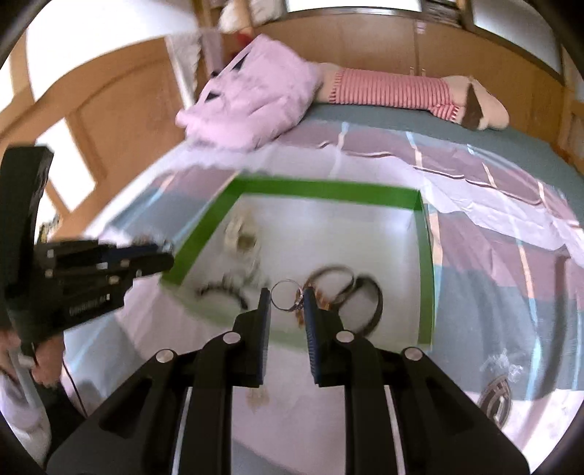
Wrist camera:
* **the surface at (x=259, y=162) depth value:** 49.6 cm
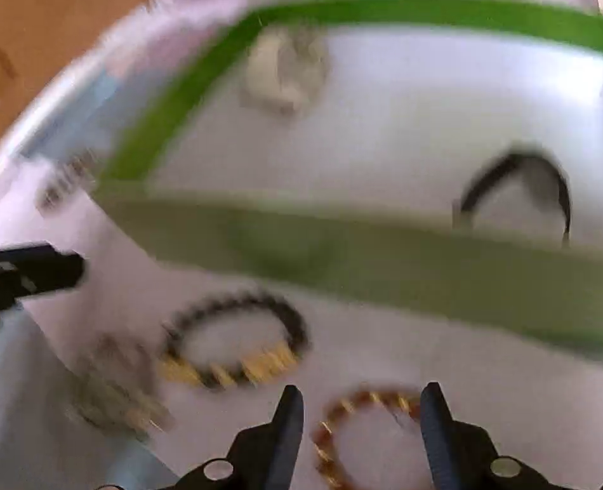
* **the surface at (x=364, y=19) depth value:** 24.3 cm
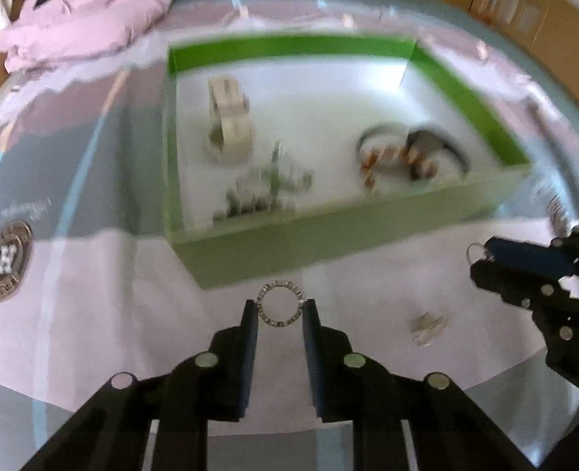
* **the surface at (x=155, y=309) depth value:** 15.1 cm
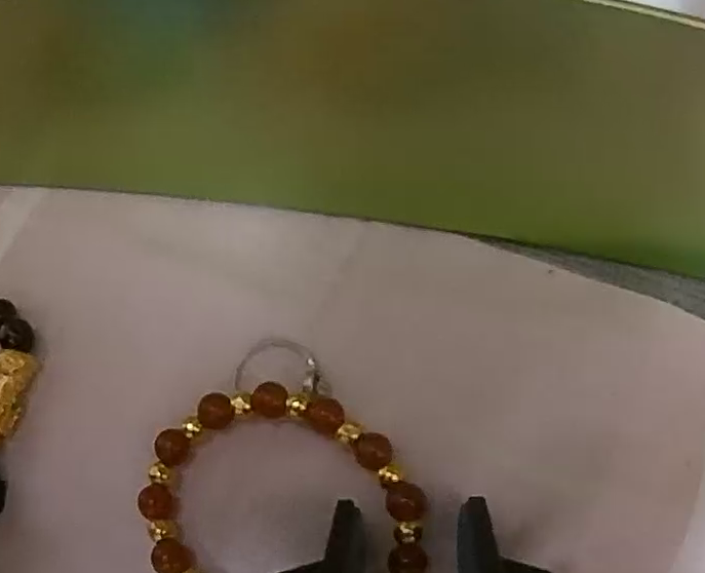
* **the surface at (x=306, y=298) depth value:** 14.1 cm
